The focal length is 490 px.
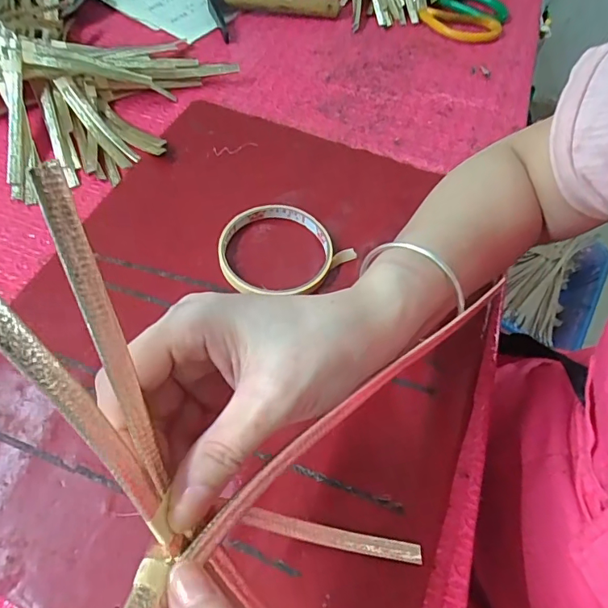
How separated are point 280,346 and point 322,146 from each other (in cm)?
31.8

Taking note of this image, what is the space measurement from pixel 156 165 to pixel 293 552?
1.037 feet

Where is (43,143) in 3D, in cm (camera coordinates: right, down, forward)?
(-23.6, -14.5, 44.2)

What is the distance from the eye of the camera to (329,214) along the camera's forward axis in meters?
0.398

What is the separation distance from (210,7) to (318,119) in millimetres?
213

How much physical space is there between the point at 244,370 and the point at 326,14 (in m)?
0.542

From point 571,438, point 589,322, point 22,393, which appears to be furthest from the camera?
point 589,322

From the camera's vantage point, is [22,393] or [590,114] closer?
[590,114]

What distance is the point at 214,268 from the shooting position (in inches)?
14.06

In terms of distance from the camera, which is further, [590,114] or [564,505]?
[564,505]

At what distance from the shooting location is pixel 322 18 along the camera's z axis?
576mm

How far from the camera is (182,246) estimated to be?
1.203 ft

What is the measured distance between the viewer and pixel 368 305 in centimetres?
19.7

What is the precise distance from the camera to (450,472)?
29.1 cm

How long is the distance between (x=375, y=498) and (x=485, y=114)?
0.408 metres

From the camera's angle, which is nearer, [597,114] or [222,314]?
[222,314]

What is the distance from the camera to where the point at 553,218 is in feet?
1.007

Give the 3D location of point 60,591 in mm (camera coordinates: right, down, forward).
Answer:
(-122, 144, 243)

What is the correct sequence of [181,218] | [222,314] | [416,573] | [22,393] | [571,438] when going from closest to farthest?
[222,314] < [416,573] < [22,393] < [571,438] < [181,218]

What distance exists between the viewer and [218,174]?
1.361ft

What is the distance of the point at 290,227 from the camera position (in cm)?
38.6

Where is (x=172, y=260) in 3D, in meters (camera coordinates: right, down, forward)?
(-0.096, -0.032, 0.359)

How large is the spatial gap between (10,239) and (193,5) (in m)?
0.384
